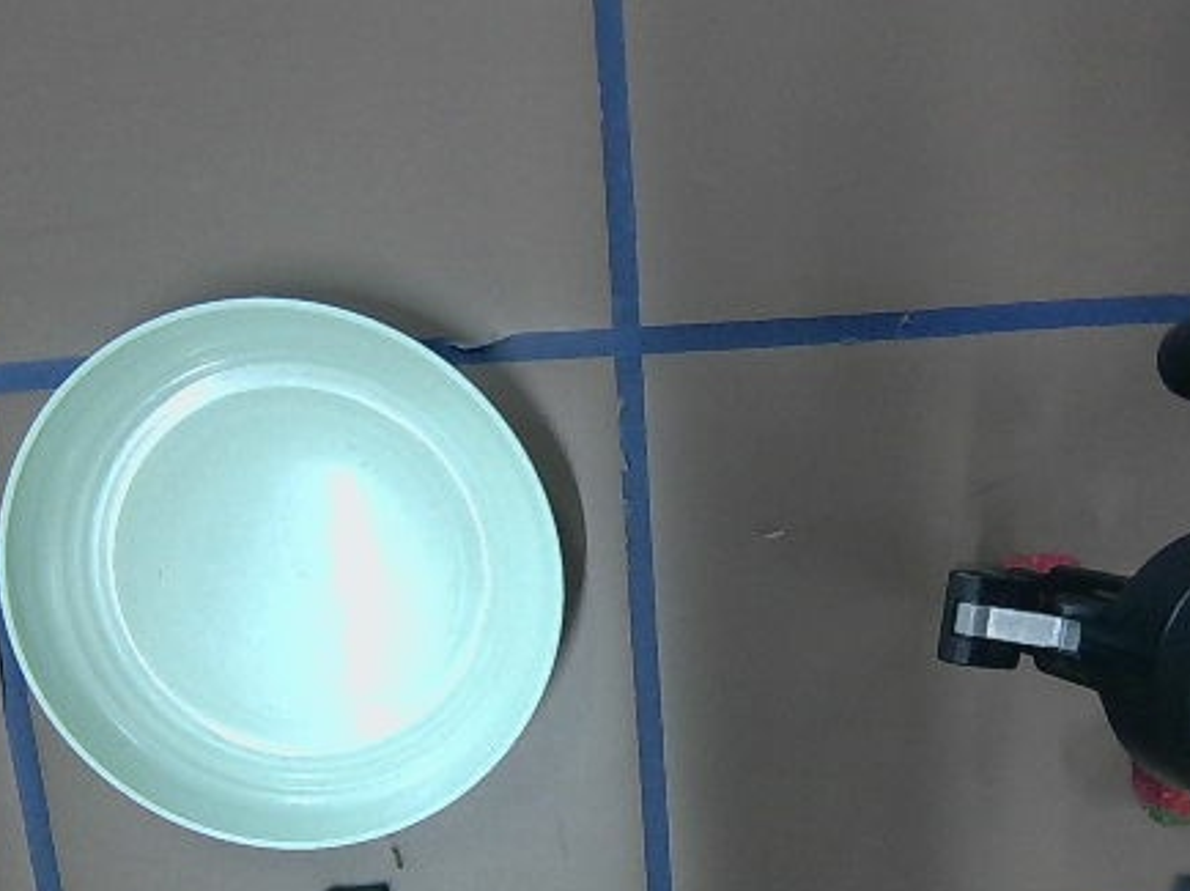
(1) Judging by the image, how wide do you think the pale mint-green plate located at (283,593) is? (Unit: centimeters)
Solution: 19.7 cm.
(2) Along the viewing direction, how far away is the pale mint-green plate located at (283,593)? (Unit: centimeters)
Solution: 47.1 cm.
